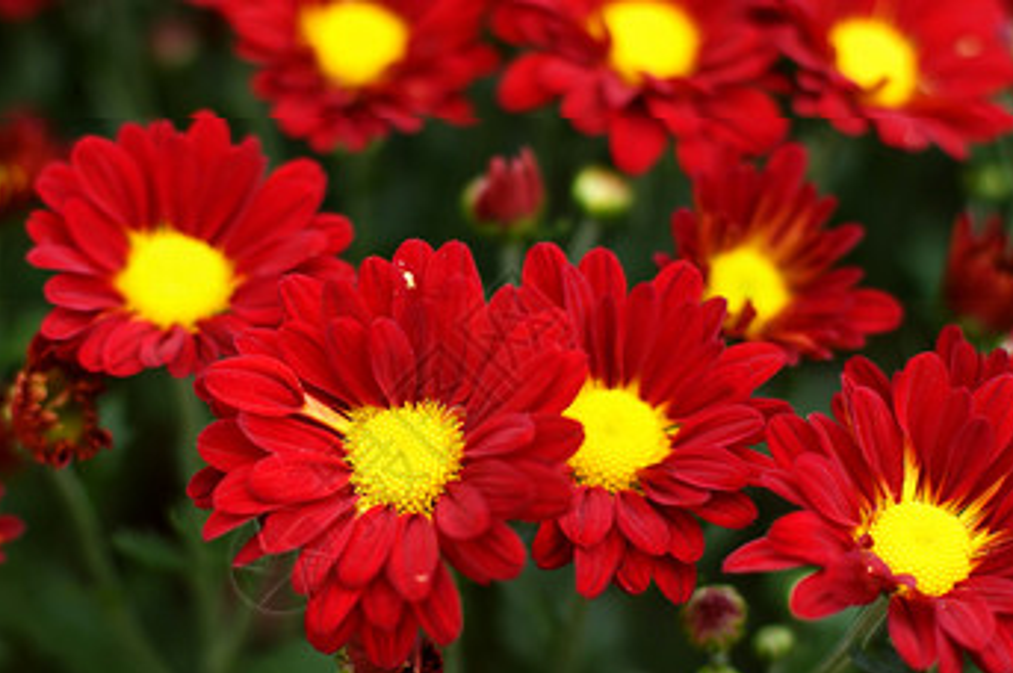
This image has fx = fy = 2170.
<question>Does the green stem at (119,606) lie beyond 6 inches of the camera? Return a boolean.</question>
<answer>true</answer>
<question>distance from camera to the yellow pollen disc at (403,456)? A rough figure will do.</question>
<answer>Around 11 inches.</answer>
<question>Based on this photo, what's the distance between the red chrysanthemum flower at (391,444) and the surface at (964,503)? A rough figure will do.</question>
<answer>About 3 inches apart.</answer>
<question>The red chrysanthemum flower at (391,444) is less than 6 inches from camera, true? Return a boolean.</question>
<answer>false</answer>
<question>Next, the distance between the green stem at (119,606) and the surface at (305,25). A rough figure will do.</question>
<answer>4 inches or so.</answer>
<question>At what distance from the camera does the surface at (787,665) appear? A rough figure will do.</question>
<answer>It's roughly 13 inches from the lens.</answer>
